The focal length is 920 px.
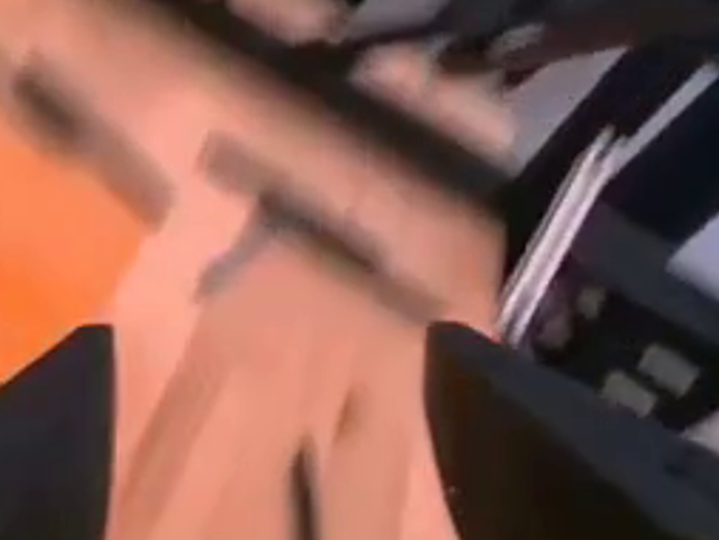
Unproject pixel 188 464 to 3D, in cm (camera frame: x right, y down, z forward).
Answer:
(-8.4, 9.4, 44.6)

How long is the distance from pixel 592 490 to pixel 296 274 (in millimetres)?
510

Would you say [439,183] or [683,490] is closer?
[683,490]

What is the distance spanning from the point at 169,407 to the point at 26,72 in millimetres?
251

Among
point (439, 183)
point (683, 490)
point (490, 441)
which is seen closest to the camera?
point (683, 490)

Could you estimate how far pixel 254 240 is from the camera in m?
0.583

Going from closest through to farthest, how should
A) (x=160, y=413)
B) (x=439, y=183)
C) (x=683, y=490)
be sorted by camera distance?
(x=683, y=490), (x=160, y=413), (x=439, y=183)

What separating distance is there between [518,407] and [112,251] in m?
0.445

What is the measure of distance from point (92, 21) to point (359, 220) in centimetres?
24.1

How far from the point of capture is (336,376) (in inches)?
21.41

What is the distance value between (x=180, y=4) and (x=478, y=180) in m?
0.277

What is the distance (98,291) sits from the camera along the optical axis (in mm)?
480

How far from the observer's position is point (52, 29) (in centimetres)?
60.5

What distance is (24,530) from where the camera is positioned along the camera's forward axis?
0.065 metres

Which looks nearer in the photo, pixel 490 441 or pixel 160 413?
pixel 490 441

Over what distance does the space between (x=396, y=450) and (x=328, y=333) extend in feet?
0.261

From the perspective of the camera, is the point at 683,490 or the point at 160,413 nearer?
the point at 683,490

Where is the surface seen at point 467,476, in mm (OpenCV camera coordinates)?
(10, 21, 99)

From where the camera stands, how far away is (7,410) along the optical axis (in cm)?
7.8

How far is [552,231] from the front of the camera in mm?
688

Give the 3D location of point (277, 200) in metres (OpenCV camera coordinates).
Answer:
(-0.058, -0.047, 0.623)

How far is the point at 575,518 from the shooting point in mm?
79

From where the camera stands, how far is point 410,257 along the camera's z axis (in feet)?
2.184
